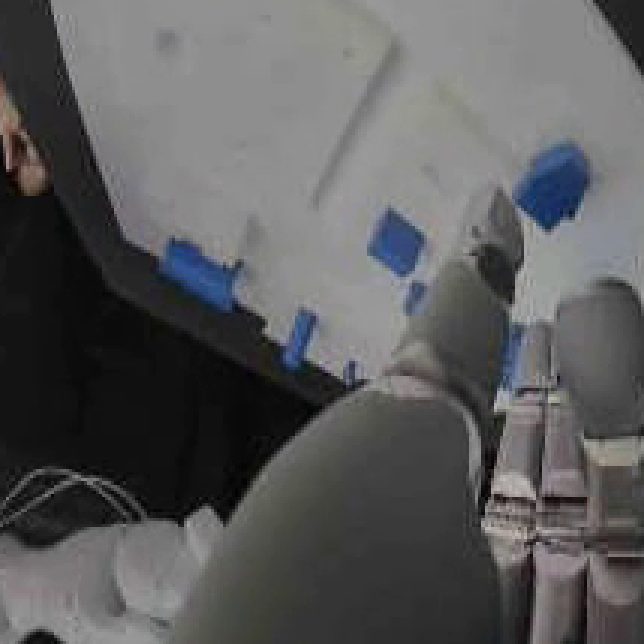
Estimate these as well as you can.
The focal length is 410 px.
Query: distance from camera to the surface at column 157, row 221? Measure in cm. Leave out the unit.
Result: 33.5
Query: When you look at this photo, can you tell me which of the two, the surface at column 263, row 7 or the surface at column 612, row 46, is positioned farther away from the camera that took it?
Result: surface at column 263, row 7
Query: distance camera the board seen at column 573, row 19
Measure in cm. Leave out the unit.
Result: 9.5
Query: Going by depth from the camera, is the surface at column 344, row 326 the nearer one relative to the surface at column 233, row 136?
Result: no
